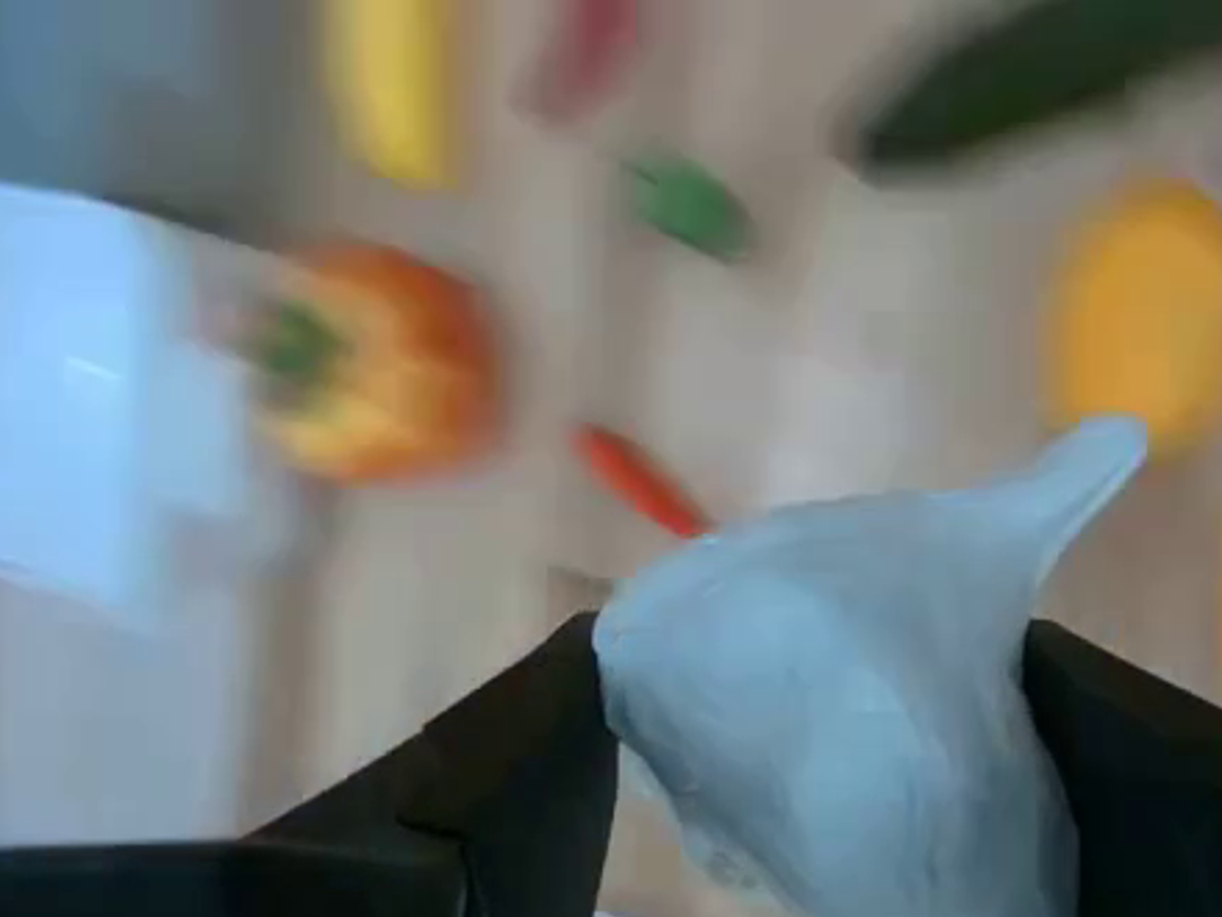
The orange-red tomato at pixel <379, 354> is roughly 7.8 cm across.
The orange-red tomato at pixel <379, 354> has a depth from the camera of 28.2 cm.
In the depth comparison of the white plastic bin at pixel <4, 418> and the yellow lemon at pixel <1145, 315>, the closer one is the yellow lemon.
